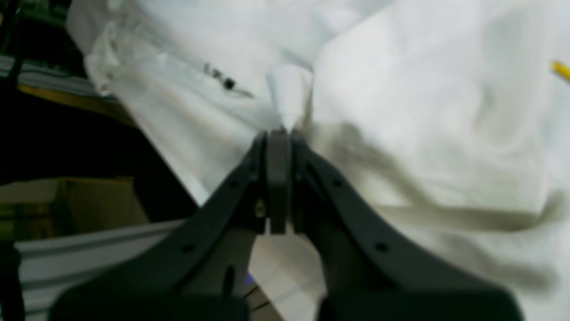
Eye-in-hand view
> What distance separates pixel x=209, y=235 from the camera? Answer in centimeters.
6.3 cm
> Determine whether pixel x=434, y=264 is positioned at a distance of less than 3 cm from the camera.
no
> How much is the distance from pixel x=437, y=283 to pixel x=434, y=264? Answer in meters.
0.005 m
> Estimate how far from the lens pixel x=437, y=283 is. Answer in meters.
0.049 m
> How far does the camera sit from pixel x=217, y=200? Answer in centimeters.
7.7 cm
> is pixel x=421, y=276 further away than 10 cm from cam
no
